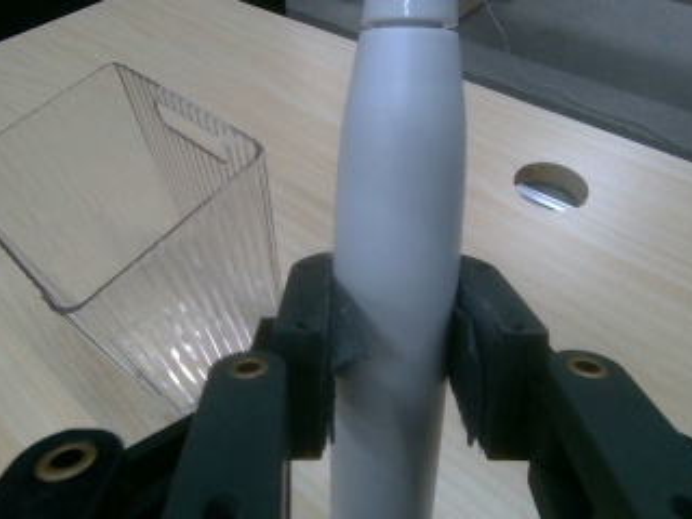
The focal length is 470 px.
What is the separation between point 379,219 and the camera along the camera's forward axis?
8.2 centimetres

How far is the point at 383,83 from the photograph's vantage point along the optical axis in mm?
79

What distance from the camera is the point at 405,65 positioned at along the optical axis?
0.078 metres

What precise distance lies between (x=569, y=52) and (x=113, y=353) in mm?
1949

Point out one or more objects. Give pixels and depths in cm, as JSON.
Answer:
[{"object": "bin", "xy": [120, 204], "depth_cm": 25.9}, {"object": "worktop", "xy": [645, 282], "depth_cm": 27.6}, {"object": "tube", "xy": [398, 217], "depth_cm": 8.2}]

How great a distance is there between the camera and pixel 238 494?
48 mm

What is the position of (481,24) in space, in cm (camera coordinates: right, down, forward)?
(53.7, -93.2, 185.6)

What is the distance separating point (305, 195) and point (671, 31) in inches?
82.52

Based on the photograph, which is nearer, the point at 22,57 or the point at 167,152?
the point at 167,152

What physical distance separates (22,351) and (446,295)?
26.6 centimetres

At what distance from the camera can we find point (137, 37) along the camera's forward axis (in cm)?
49.0

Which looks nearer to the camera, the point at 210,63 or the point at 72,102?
the point at 72,102

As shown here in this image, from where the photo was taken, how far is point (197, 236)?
0.168 metres

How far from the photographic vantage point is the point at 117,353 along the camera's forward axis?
0.171 metres

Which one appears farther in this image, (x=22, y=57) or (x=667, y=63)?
(x=667, y=63)

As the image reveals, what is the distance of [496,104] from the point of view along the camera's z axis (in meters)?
0.395

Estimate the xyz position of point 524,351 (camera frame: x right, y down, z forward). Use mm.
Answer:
(28, 14, 73)

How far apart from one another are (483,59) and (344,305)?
6.004 ft
